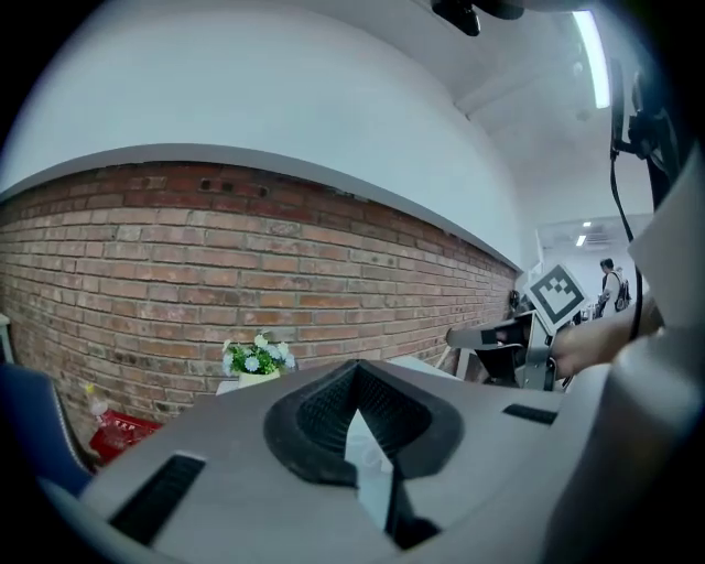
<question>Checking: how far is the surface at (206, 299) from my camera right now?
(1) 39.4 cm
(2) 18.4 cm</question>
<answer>(1)</answer>
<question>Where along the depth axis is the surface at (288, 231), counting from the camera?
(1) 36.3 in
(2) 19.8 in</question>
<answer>(2)</answer>
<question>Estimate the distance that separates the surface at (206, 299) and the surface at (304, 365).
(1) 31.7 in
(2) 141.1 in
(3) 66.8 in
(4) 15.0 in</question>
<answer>(4)</answer>
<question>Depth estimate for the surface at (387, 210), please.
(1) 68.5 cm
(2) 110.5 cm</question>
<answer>(1)</answer>
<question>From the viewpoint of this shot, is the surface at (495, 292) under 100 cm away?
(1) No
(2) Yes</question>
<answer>(1)</answer>
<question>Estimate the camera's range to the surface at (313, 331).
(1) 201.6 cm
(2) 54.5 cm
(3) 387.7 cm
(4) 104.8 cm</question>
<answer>(2)</answer>
